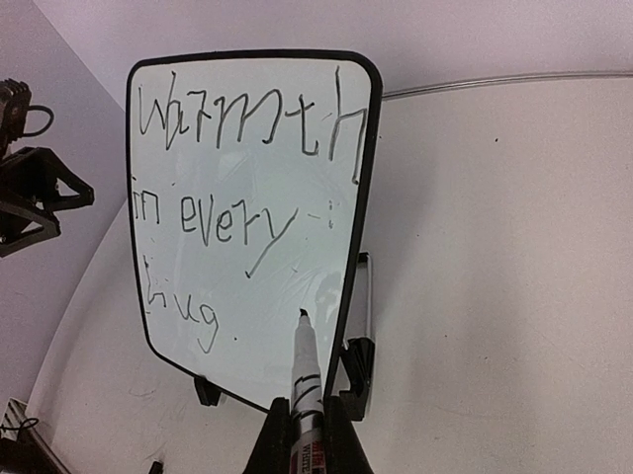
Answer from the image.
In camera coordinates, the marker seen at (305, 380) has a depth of 100 mm.
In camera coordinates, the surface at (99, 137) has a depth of 728 mm.
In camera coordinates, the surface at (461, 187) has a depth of 362 mm.
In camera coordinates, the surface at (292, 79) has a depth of 187 mm.
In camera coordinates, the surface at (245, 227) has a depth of 233 mm.
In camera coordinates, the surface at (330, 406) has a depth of 84 mm.
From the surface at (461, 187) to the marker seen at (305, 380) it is 332 mm.
